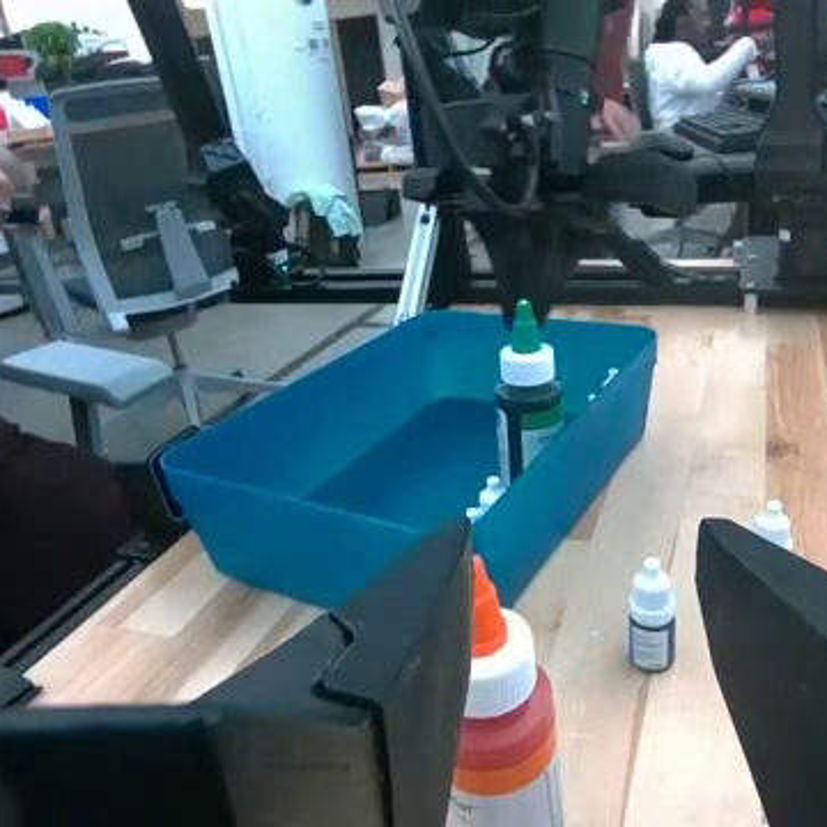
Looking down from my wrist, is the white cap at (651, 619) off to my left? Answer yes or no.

No.

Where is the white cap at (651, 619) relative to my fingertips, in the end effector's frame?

45 mm right, 125 mm down, 155 mm forward.

